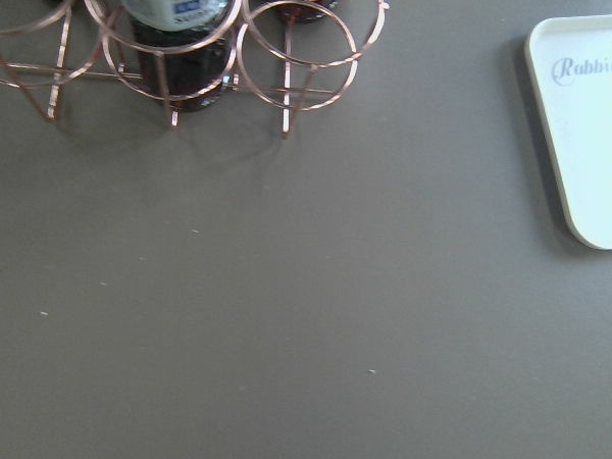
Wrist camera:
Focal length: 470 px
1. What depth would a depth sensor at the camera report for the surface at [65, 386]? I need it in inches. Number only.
13.0
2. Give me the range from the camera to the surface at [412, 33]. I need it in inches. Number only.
17.1
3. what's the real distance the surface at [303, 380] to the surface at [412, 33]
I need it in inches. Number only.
12.6
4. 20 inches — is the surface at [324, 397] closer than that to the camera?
Yes
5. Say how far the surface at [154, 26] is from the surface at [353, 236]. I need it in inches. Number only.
8.2
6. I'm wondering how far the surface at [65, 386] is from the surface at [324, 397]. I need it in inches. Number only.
7.3
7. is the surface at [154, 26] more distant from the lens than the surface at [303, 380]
No
